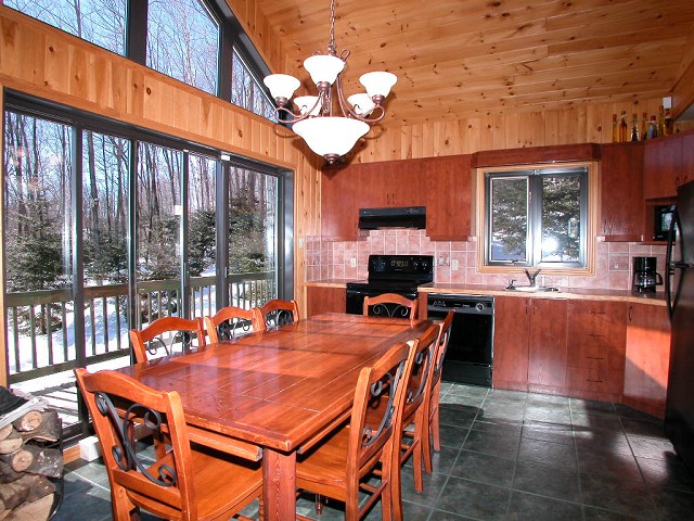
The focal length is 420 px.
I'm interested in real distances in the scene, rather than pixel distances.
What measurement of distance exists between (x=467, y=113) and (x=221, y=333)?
3220 millimetres

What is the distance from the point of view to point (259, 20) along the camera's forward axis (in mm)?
3777

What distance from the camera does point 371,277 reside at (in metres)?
4.64

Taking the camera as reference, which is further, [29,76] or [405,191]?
[405,191]

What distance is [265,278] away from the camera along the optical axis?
167 inches

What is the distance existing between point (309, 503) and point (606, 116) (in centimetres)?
395

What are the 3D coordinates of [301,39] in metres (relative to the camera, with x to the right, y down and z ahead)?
(-0.43, -2.10, 3.95)

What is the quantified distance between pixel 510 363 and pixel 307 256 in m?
2.29

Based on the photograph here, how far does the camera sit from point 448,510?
200cm

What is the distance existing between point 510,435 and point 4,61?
3.60 metres

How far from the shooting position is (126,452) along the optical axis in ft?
4.53

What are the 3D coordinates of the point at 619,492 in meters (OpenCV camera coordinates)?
(1.40, 1.19, 2.14)

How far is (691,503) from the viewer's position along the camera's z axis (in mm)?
2051

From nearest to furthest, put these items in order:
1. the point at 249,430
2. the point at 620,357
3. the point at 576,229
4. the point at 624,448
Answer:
the point at 249,430
the point at 624,448
the point at 620,357
the point at 576,229

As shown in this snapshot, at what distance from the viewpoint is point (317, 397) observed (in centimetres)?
139

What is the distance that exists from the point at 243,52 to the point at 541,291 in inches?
135

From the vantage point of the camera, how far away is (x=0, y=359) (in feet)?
6.85

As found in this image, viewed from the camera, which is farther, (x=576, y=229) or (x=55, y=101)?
(x=576, y=229)

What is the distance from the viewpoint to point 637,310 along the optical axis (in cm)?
321

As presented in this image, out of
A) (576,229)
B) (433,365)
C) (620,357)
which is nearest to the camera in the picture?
(433,365)

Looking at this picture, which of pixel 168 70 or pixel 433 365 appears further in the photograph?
pixel 168 70

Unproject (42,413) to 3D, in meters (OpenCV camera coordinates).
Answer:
(-1.47, 0.74, 2.01)

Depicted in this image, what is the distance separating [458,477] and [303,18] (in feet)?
12.4
